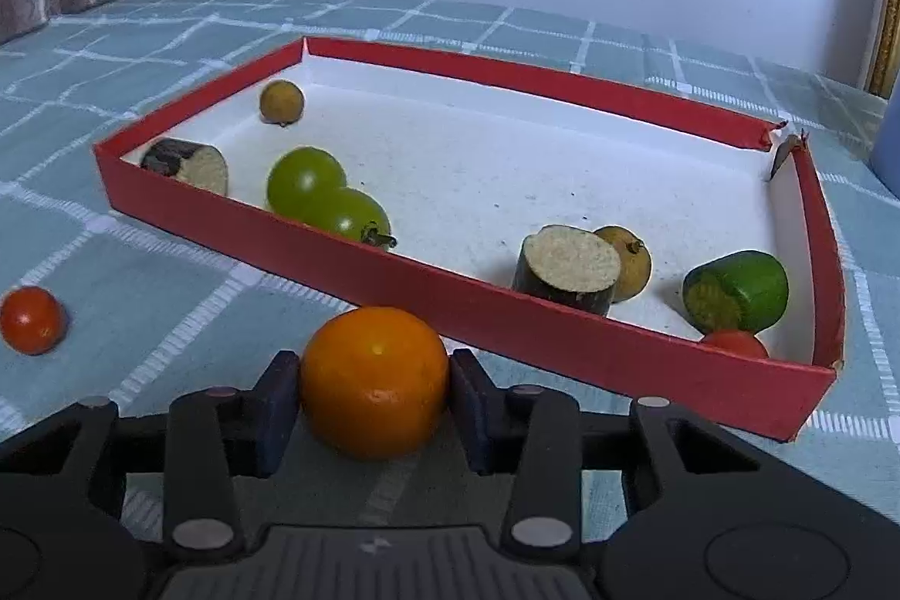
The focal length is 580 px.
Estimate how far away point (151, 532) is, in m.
0.121
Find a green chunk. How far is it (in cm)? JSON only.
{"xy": [742, 288], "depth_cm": 16.7}
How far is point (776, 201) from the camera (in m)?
0.250
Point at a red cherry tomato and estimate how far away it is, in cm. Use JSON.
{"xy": [30, 316], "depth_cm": 18.0}
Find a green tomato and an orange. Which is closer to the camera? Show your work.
Green tomato: pixel (343, 211), depth ≈ 20.8 cm
Orange: pixel (373, 378), depth ≈ 12.7 cm
Compare the depths: 12.7 < 20.8
Answer: orange
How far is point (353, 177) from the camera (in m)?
0.284
